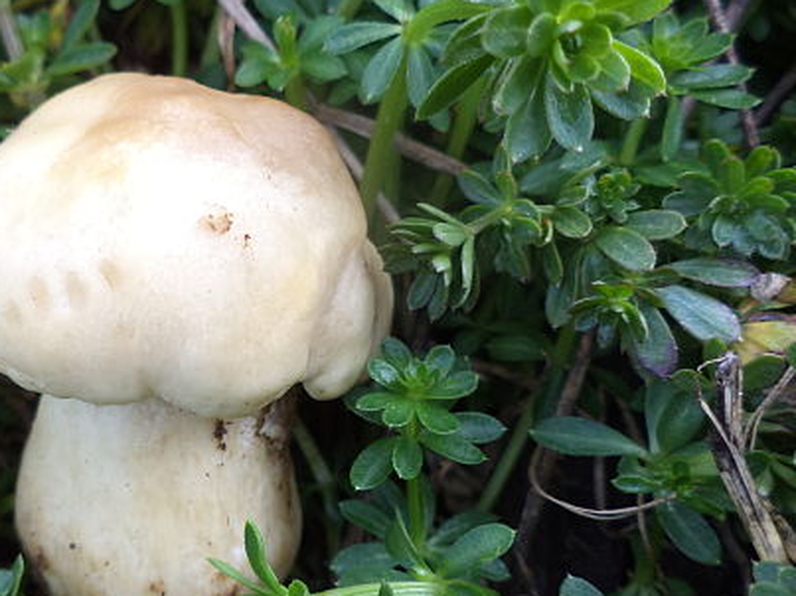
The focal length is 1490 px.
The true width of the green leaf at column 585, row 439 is 0.005m.
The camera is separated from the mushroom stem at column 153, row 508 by 0.212m.
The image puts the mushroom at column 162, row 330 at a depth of 0.187m.
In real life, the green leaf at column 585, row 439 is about 0.016m long.
